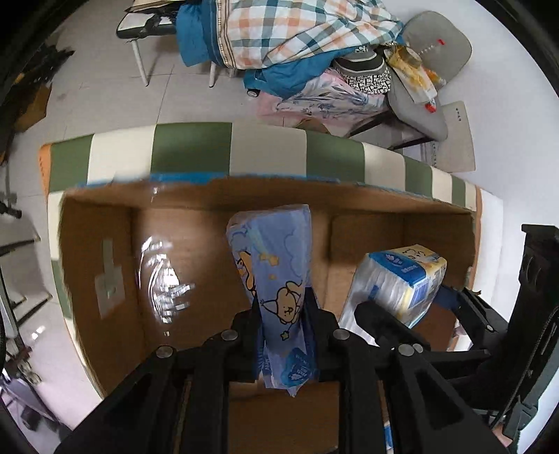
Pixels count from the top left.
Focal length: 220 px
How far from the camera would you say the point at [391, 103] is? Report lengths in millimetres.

614 mm

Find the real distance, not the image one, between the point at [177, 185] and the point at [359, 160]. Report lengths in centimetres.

20.8 cm

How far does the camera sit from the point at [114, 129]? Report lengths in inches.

25.6 in

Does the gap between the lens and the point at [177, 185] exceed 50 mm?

yes

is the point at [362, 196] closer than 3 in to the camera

no

